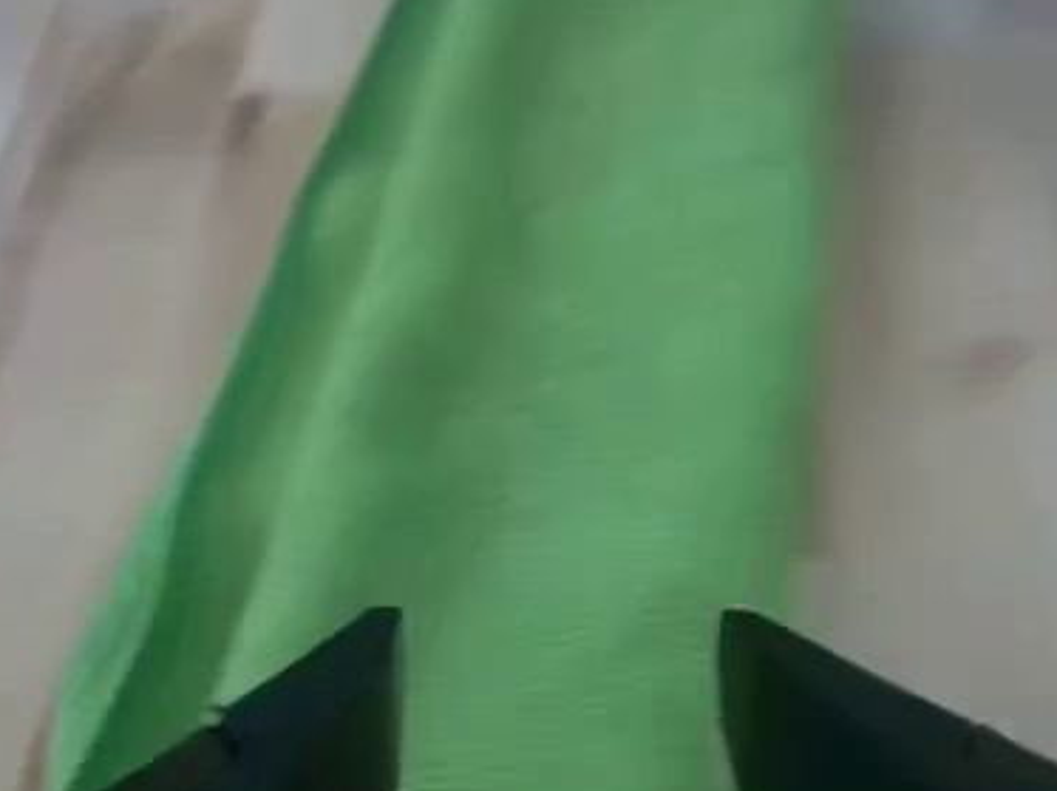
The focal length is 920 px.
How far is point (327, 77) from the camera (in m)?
0.220
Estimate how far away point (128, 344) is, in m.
0.188
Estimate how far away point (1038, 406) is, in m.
0.166
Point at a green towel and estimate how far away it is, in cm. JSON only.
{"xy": [500, 452], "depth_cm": 16.0}
